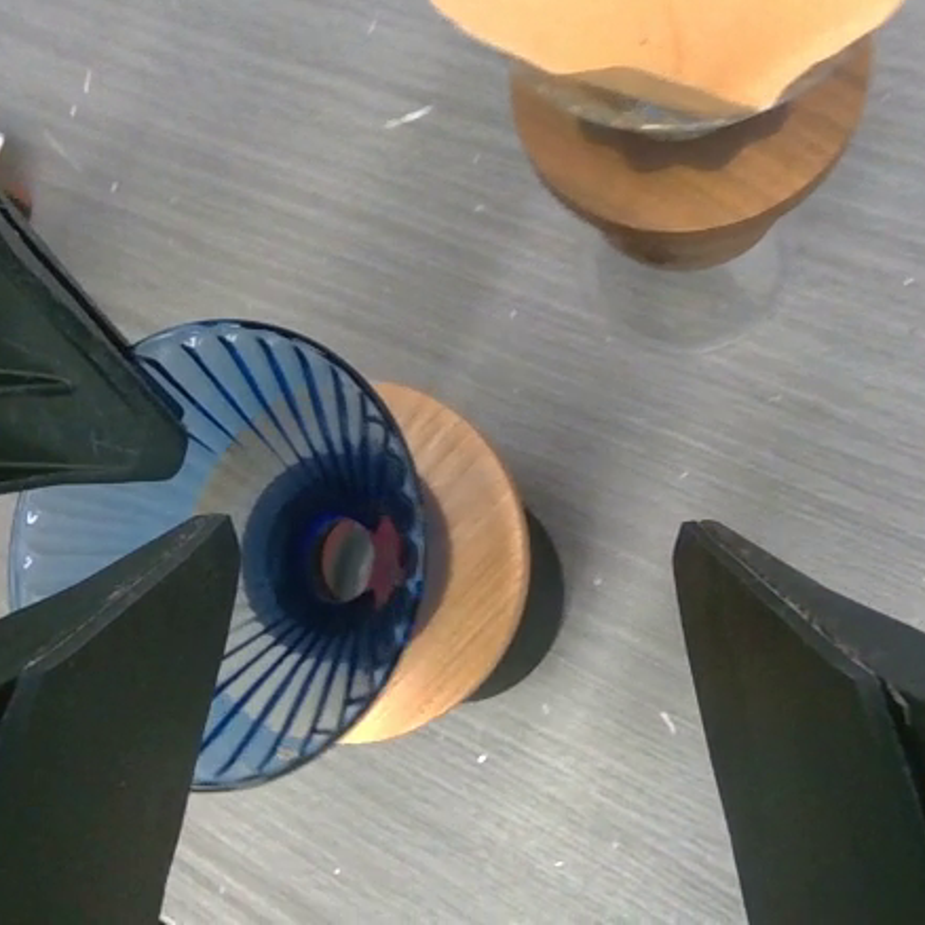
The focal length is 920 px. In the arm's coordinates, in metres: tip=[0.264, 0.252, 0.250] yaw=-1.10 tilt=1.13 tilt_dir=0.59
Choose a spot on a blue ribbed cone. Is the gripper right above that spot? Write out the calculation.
Blue ribbed cone: pixel (296, 465)
Spot straight below the gripper: (601, 607)
Error right in the image: about -0.056 m
Error up in the image: about 0.029 m
Image right, in the arm's axes = (cos(yaw), sin(yaw)) = (cos(-1.10), sin(-1.10)) = (0.454, -0.891)
Image up, in the arm's axes = (-sin(yaw), cos(yaw)) = (0.891, 0.454)
Move = error right * image right + error up * image up = -0.056 * (0.454, -0.891) + 0.029 * (0.891, 0.454) = (0.000, 0.063) m
Goal = tip + move = (0.264, 0.252) + (0.000, 0.063) = (0.264, 0.315) m
Length of the move = sqrt(0.000^2 + 0.063^2) = 0.063 m
Lined up (within 0.02 m)? 0.063 >= 0.02, so no
